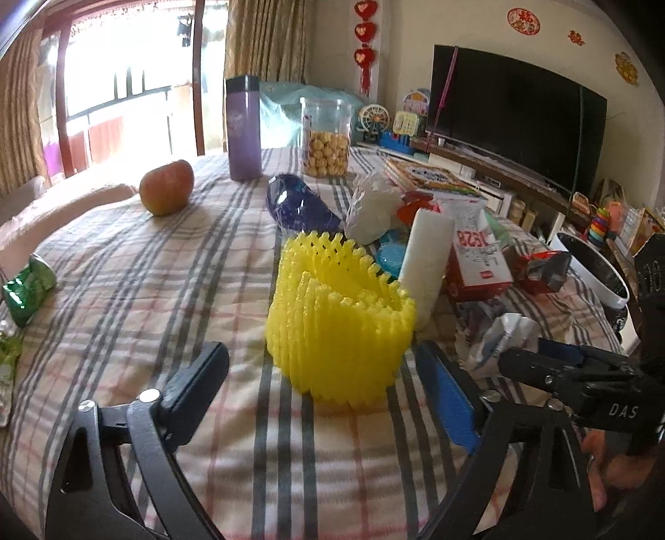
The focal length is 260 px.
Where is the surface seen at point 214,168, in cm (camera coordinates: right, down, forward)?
(-23.1, -23.0, 49.8)

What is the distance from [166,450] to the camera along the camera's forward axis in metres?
0.046

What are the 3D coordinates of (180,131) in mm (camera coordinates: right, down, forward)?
(-2008, -2056, 2885)

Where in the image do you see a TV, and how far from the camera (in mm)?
(515, 125), 1009 mm

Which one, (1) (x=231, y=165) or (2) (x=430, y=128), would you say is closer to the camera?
(1) (x=231, y=165)

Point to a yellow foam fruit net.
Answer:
(339,320)

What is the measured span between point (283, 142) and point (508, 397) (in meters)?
1.909

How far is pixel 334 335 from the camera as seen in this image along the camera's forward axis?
0.352ft

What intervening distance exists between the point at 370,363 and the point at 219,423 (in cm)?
9.2

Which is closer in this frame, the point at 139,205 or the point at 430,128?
the point at 139,205

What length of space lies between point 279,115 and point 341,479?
6.747ft

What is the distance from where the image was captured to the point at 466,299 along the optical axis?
0.169m

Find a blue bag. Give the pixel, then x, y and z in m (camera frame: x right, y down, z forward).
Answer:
[299,206], at (-0.018, -0.060, 0.224)

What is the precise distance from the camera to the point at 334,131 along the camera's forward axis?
412 millimetres

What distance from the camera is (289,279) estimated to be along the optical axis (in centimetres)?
12.3

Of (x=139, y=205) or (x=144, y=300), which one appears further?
(x=139, y=205)

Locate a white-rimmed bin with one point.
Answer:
(594, 270)

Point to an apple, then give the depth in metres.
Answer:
(166, 193), 0.305 metres

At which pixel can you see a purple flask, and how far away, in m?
(244, 129), 0.379 m

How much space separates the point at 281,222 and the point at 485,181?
5.253ft

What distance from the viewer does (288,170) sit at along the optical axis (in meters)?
0.479

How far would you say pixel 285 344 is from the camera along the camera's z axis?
13.0 cm

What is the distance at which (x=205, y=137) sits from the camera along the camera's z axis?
6.968 ft
